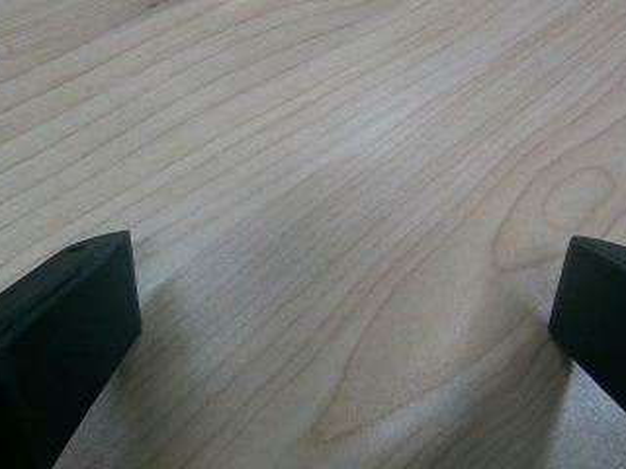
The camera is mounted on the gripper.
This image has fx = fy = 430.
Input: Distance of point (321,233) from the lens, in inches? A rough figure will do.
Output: 4 inches
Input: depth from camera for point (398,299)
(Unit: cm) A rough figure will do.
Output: 10 centimeters
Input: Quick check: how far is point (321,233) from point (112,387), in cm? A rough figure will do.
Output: 6 centimeters
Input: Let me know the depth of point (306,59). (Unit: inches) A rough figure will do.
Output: 5 inches
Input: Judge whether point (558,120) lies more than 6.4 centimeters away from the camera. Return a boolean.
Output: True
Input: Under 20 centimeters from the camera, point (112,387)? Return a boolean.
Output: True
